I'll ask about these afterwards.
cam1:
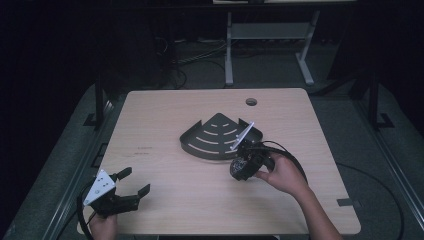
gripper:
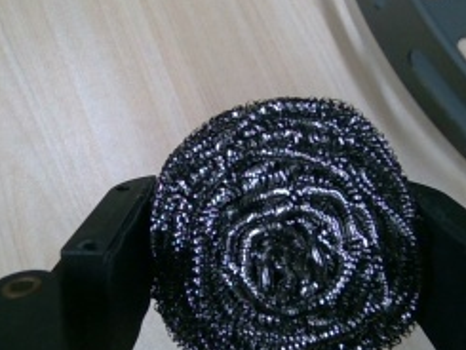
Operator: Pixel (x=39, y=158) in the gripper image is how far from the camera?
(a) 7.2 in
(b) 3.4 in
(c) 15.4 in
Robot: (a) 7.2 in
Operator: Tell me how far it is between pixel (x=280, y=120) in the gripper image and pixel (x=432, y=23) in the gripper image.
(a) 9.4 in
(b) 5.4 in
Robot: (b) 5.4 in
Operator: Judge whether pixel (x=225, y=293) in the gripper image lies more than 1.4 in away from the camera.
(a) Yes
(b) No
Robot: (a) Yes
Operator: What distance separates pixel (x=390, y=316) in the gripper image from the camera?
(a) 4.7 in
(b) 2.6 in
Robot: (b) 2.6 in
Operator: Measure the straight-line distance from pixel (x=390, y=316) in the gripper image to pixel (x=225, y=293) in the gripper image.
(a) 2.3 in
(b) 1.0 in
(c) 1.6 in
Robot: (b) 1.0 in
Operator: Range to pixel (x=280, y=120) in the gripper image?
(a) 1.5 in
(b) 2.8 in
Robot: (b) 2.8 in
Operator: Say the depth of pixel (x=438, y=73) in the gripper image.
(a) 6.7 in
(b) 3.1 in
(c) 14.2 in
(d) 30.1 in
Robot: (a) 6.7 in
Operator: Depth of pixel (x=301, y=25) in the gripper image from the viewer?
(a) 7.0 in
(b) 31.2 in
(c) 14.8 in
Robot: (a) 7.0 in
